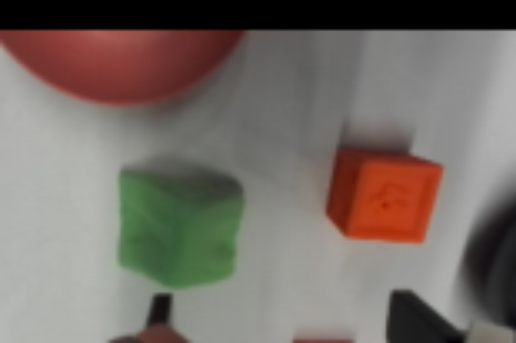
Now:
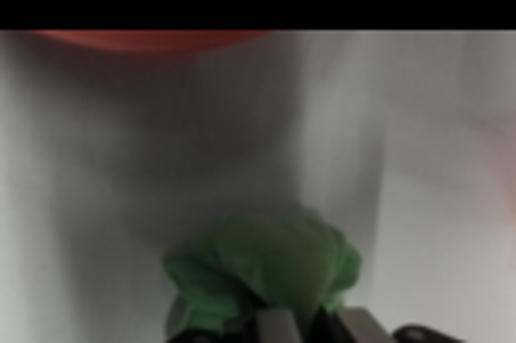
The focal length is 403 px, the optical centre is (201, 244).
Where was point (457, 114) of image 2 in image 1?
[290, 146]
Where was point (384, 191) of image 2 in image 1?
[247, 183]
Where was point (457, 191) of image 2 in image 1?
[289, 190]
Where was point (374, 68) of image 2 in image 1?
[243, 114]
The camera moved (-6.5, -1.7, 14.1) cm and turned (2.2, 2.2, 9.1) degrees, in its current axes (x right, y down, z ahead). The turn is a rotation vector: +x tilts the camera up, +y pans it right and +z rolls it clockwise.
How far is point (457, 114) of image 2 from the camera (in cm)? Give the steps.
Same point in image 1: (290, 146)
Lens distortion: small
Without the rotation = (290, 146) rotated by (-2.2, -2.2, -9.1) degrees = (258, 151)
Disparity in x = 258 - 457 = -199 px
Pixels from centre = 258 - 201 = 57 px
Depth = (focal length * move right - pixels from centre * move ahead) / disparity = (403 * (-6.5) - 57 * 14.1) / (-199) = (-2619.5 - 803.7) / (-199) = -3423.2 / (-199) = 17.2 cm
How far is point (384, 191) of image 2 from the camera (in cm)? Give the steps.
Same point in image 1: (247, 183)
Lens distortion: small
Without the rotation = (247, 183) rotated by (-2.2, -2.2, -9.1) degrees = (222, 194)
Disparity in x = 222 - 384 = -162 px
Pixels from centre = 222 - 201 = 21 px
Depth = (focal length * move right - pixels from centre * move ahead) / disparity = (403 * (-6.5) - 21 * 14.1) / (-162) = (-2619.5 - 296.1) / (-162) = -2915.6 / (-162) = 18.0 cm
